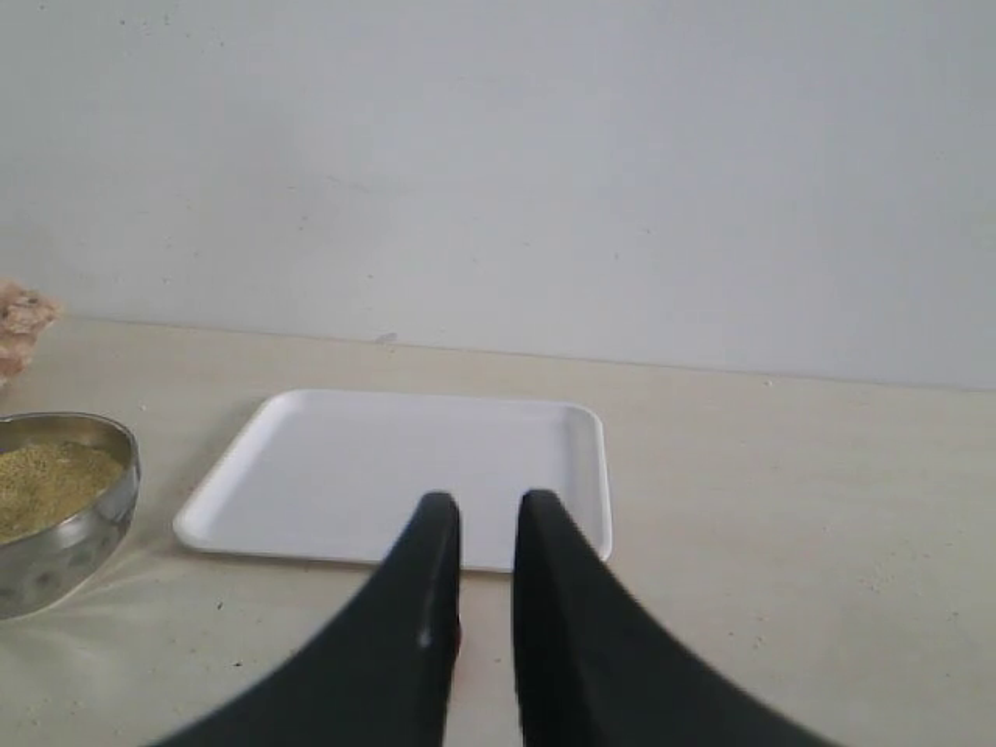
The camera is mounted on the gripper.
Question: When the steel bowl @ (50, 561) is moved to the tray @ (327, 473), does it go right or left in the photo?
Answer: Right.

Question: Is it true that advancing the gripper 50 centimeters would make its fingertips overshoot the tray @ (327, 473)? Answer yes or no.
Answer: Yes.

